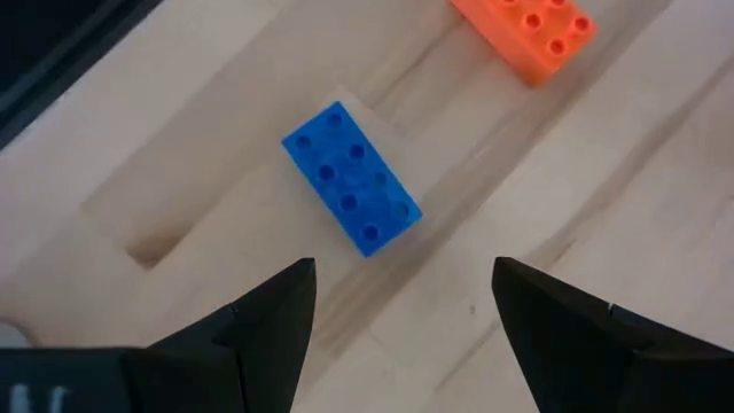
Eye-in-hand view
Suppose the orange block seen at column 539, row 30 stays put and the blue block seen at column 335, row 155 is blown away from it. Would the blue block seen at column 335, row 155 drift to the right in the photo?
No
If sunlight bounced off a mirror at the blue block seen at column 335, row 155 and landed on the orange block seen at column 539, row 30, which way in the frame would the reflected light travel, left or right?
Right
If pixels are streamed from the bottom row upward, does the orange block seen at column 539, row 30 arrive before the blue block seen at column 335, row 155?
No
